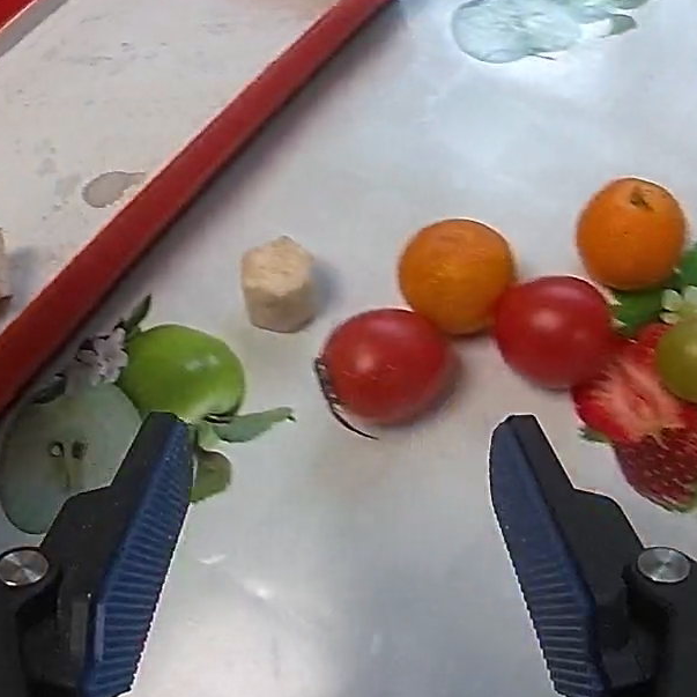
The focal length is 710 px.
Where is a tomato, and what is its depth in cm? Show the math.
Location: (551, 325)
Endpoints: (500, 350), (611, 313)
Size in pixels = sqrt((611 - 500)**2 + (350 - 313)**2) = 117 px
Actual size ~ 3.2 cm
Depth = focal length * actual size / size in pixels = 710 * 3.2 / 117 = 19.4 cm
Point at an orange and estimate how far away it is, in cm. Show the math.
Location: (455, 267)
Endpoints: (406, 246), (498, 297)
Size in pixels = sqrt((498 - 406)**2 + (297 - 246)**2) = 105 px
Actual size ~ 3.0 cm
Depth = focal length * actual size / size in pixels = 710 * 3.0 / 105 = 20.3 cm
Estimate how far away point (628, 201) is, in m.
0.198
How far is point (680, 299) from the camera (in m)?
0.206
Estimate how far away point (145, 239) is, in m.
0.250
